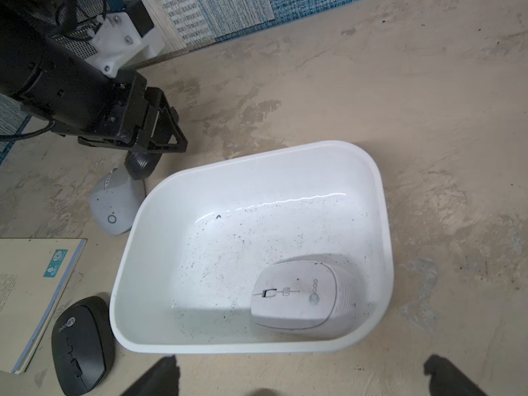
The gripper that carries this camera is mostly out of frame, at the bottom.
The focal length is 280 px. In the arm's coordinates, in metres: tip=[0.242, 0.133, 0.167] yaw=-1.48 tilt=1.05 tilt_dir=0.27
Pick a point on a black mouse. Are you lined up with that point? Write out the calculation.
Black mouse: at (83, 340)
Where the gripper would land, going straight down: (361, 392)
Gap right in the picture ≈ -0.282 m
Gap up in the picture ≈ 0.042 m
Picture right, in the arm's axes = (cos(yaw), sin(yaw)) = (cos(-1.48), sin(-1.48)) = (0.091, -0.996)
Picture up, in the arm's axes = (-sin(yaw), cos(yaw)) = (0.996, 0.091)
Move = gap right · picture right + gap up · picture up = -0.282 · (0.091, -0.996) + 0.042 · (0.996, 0.091) = (0.016, 0.285) m
Target = tip + move = (0.242, 0.133) + (0.016, 0.285) = (0.258, 0.418) m
Length of the move = √(0.016² + 0.285²) = 0.285 m
Lined up (within 0.02 m)? 0.285 ≥ 0.02, so no
